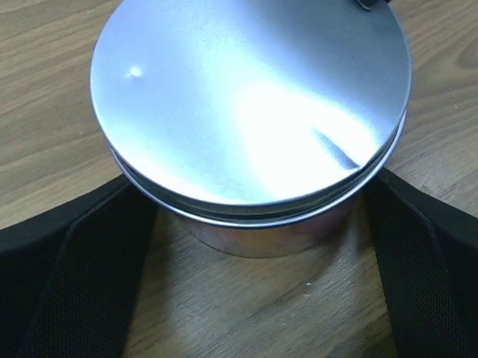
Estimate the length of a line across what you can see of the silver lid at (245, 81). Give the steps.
Physical size ≈ 7.9 cm
Edge pixels: (91, 81), (410, 81)
Size in pixels = 410 − 91 = 319 px
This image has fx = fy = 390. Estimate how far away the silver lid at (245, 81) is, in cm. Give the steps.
Distance from the camera = focal length × physical size ÷ size in pixels = 390 × 7.9 ÷ 319 = 9.7 cm
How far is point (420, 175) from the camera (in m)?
0.156
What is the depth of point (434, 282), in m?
0.083
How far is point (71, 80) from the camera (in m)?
0.178
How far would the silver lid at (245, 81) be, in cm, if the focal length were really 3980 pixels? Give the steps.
Distance from the camera = focal length × physical size ÷ size in pixels = 3980 × 7.9 ÷ 319 = 98.6 cm
